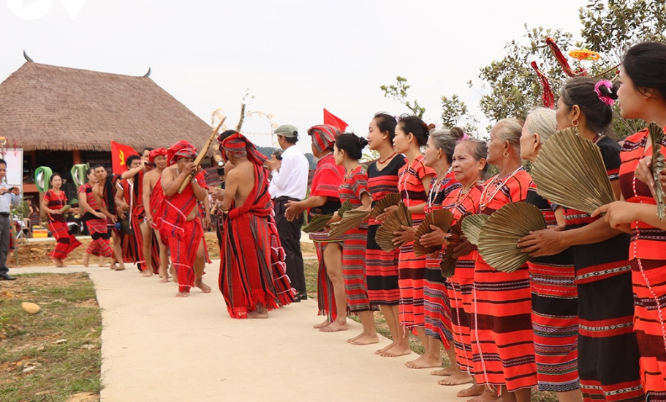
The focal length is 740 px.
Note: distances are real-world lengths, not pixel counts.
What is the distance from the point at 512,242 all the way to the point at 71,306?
22.8ft

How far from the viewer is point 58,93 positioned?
26346 mm

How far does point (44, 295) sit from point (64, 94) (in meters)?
18.2

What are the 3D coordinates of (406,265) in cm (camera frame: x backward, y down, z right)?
(-522, 46, 53)

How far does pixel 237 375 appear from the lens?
16.6 ft

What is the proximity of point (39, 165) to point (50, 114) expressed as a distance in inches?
70.1

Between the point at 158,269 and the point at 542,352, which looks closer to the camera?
the point at 542,352

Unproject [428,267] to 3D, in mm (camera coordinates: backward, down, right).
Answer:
(-4819, 438, 625)

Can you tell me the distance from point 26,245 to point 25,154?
7926mm

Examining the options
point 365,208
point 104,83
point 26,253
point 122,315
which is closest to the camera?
point 365,208

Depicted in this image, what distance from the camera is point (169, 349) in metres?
5.98

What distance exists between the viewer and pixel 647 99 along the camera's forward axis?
271cm

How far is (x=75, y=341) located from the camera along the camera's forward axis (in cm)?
659

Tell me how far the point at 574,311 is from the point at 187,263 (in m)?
6.61

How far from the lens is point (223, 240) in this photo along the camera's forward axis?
305 inches

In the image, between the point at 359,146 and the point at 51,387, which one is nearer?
the point at 51,387

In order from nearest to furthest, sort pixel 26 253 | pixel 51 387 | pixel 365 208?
1. pixel 51 387
2. pixel 365 208
3. pixel 26 253

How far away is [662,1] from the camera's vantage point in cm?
564

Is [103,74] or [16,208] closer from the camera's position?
[16,208]

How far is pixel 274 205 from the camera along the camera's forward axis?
942cm

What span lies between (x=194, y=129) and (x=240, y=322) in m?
22.1

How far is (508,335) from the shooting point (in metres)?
3.65

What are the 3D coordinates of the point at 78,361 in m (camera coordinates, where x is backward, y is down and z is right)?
(-5.75, 1.23, -1.95)
